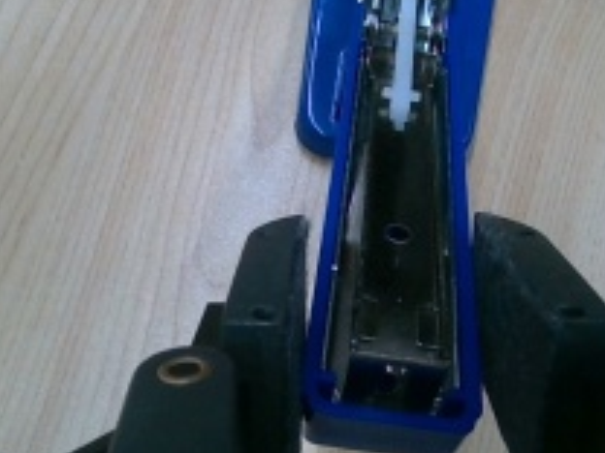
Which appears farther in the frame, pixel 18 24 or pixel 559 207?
pixel 18 24

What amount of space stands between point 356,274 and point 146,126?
116 mm

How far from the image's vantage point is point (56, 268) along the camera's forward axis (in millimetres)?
173

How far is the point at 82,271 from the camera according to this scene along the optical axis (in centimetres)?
17.2

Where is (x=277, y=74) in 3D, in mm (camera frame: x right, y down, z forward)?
(-7, -45, 188)

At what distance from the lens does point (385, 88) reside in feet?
0.418

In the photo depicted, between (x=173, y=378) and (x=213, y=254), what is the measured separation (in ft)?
0.338

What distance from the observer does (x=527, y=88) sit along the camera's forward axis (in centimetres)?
18.4

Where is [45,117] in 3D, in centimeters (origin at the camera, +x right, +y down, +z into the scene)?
(-7.5, -3.2, 18.7)

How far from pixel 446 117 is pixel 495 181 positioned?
0.215 ft

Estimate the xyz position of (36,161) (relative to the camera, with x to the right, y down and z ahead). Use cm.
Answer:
(-7.6, -1.9, 18.3)

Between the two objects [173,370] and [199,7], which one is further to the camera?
[199,7]

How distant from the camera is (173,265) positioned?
17.2cm

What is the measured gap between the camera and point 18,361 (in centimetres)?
16.6

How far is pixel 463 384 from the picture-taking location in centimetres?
7.7

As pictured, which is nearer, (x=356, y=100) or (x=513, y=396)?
(x=513, y=396)

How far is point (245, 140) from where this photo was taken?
182 mm

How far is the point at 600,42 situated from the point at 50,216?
0.554 ft

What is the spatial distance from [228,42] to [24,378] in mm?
111

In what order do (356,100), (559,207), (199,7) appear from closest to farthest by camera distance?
(356,100) < (559,207) < (199,7)

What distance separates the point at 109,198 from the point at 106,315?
0.033 metres

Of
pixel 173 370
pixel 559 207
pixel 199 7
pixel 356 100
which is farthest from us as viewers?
pixel 199 7

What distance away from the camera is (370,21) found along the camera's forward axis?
149mm
